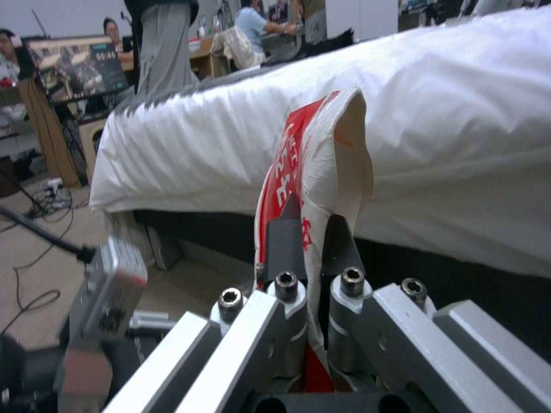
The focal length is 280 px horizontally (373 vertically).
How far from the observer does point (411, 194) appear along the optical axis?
0.386 m

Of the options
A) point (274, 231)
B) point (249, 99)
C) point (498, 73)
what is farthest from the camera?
point (249, 99)

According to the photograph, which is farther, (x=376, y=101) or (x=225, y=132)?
(x=225, y=132)

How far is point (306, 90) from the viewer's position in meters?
0.459

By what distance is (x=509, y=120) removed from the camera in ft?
0.947

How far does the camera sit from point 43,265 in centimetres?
125.3

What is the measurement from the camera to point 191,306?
0.897 m

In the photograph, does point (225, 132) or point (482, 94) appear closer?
point (482, 94)

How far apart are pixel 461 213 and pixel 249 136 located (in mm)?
350

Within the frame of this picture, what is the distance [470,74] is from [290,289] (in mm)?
353

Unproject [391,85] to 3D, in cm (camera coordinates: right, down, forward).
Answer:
(15.6, -12.7, 37.5)

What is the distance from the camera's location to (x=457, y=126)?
0.319m

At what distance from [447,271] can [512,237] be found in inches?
4.59

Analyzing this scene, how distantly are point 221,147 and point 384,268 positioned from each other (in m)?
0.362

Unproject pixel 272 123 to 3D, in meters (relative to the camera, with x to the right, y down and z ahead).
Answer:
(-0.007, -0.116, 0.491)

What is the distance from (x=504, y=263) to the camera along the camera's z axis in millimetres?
350

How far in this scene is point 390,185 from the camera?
392 mm
